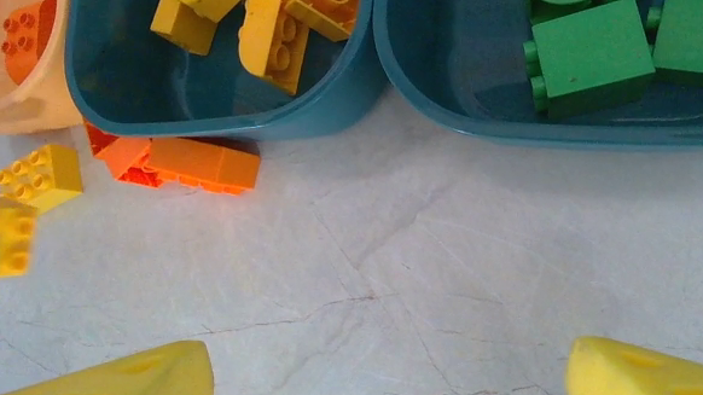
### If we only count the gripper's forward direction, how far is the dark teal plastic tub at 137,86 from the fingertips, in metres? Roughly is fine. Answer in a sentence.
The fingertips would draw even with the dark teal plastic tub at 137,86 after a forward move of 0.19 metres.

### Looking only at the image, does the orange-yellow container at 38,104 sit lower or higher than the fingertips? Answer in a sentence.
In the image, the orange-yellow container at 38,104 appears higher than the fingertips.

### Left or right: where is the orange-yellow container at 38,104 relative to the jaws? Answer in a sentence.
Aligning the TCP with the orange-yellow container at 38,104 requires a shift to the left.

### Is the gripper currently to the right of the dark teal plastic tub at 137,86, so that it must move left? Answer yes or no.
yes

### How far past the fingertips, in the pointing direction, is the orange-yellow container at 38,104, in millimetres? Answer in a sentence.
The gripper's remaining advance to be level with the orange-yellow container at 38,104 is 178 millimetres.

